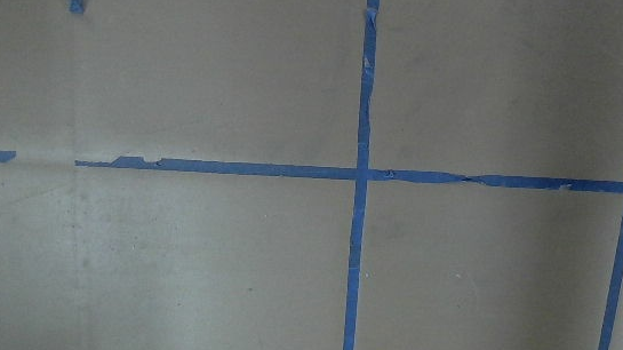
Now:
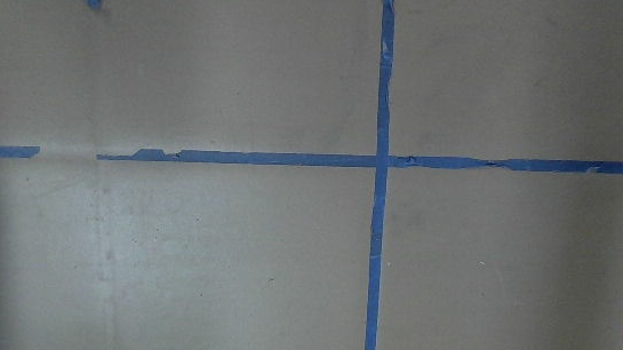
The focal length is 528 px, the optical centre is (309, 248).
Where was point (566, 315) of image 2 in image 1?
[538, 328]
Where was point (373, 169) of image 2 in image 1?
[353, 182]
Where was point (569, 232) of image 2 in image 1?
[542, 247]
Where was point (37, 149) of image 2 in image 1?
[13, 153]
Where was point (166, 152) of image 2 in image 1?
[146, 160]
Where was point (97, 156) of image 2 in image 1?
[76, 162]
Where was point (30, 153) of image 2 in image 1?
[6, 158]
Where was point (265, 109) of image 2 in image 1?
[247, 119]
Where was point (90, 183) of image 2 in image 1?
[68, 189]
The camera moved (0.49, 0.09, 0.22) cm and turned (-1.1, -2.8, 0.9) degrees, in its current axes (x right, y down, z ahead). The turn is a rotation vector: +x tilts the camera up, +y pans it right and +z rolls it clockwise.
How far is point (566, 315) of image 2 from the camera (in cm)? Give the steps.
Match in image 1: (538, 328)
Lens distortion: small
Without the rotation = (538, 328) rotated by (1.1, 2.8, -0.9) degrees = (570, 315)
Shift in x = 570 - 566 = 4 px, too small to triangulate
Depth by eye: about 47.9 cm
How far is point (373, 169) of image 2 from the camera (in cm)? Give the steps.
Match in image 1: (353, 182)
Lens distortion: small
Without the rotation = (353, 182) rotated by (1.1, 2.8, -0.9) degrees = (378, 170)
Shift in x = 378 - 373 = 5 px, too small to triangulate
Depth by eye: about 45.7 cm
